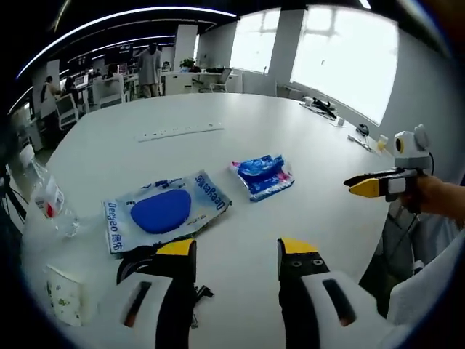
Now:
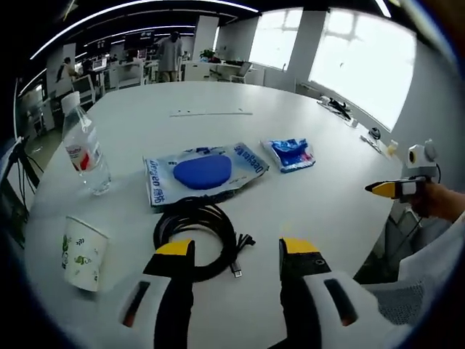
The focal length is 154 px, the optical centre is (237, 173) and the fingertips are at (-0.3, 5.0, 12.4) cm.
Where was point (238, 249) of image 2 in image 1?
[197, 299]
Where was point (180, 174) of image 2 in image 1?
[137, 216]
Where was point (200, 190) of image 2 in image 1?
[157, 234]
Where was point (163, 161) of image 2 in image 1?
[121, 201]
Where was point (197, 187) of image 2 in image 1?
[154, 231]
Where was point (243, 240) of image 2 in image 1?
[200, 291]
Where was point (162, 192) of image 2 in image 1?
[120, 238]
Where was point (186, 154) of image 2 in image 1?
[144, 191]
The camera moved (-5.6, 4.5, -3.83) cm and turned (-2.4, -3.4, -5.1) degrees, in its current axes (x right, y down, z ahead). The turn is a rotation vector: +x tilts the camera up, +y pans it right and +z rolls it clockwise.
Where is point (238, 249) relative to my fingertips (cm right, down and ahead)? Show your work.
In image 1: (197, 299)
Lens distortion: too large to triangulate
Depth by eye ≈ 17.7 cm
Right of the camera ≈ 0.2 cm
Down from the camera ≈ 9.7 cm
From the fingertips = (right, down, depth) - fingertips = (0.2, 9.7, 17.7) - (-0.3, 5.0, 12.4) = (0.5, 4.7, 5.3) cm
Between the fingers? no
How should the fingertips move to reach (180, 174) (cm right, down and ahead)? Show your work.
In image 1: (137, 216)
Lens distortion: too large to triangulate
Depth by eye ≈ 24.9 cm
Right of the camera ≈ -9.6 cm
Down from the camera ≈ 0.2 cm
From the fingertips = (right, down, depth) - fingertips = (-9.6, 0.2, 24.9) - (-0.3, 5.0, 12.4) = (-9.3, -4.8, 12.5) cm
Between the fingers? no
